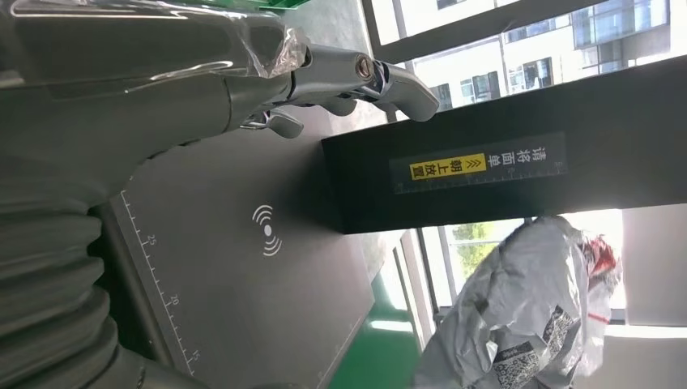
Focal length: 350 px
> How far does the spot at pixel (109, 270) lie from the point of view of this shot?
9.2 inches.
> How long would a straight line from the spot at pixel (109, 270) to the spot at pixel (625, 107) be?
19.0 inches.
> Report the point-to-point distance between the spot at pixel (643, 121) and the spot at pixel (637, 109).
0.5 inches.
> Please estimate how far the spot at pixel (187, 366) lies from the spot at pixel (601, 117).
17.8 inches.
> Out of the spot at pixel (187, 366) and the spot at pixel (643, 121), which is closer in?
The spot at pixel (187, 366).
